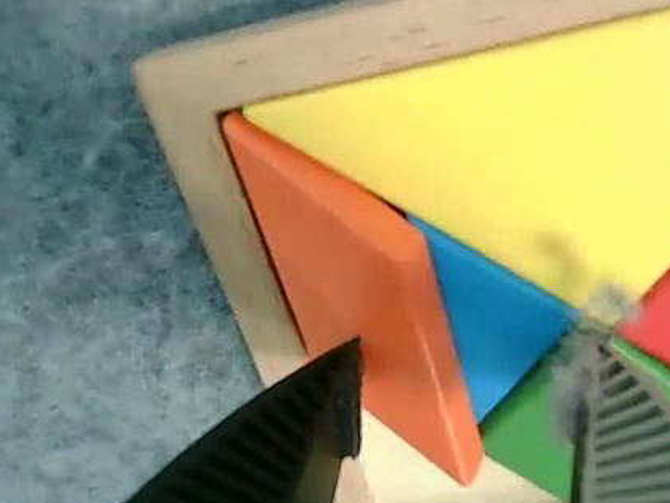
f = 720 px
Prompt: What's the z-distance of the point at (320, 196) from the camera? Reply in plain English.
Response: 10.7 centimetres from the camera.

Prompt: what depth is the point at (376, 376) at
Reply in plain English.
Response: Roughly 12.4 centimetres from the viewpoint.

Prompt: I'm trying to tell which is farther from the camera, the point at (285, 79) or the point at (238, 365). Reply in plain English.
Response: The farther one is the point at (238, 365).

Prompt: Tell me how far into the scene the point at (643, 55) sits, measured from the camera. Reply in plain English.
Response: The depth is 9.7 centimetres.

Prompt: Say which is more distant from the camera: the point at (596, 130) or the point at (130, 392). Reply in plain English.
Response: Farther: the point at (130, 392)

